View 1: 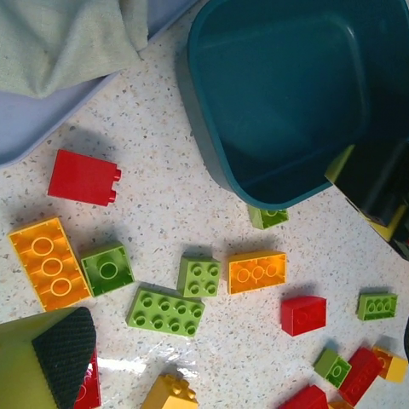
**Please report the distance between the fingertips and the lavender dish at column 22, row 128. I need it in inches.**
8.8 inches

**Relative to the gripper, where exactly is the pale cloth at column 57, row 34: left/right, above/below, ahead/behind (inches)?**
5.0 inches to the left / 2.9 inches up / 6.8 inches forward

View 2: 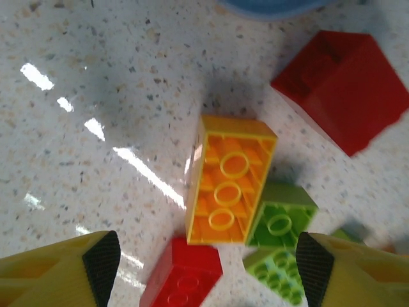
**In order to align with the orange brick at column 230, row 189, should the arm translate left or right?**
right

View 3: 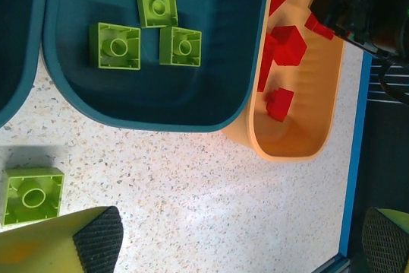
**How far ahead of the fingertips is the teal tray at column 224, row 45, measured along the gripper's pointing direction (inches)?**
8.5 inches

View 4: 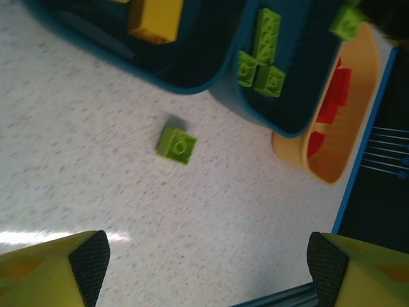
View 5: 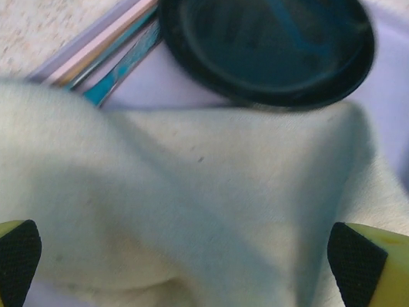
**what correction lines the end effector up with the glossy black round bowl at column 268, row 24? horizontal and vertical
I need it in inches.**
2.4 inches to the right / 1.6 inches up

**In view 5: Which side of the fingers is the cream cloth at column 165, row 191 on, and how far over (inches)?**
0.3 inches to the left

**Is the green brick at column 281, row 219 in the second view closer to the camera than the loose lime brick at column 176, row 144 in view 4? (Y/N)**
Y

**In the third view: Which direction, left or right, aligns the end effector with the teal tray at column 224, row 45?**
left

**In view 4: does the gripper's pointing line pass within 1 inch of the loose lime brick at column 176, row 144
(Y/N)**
N

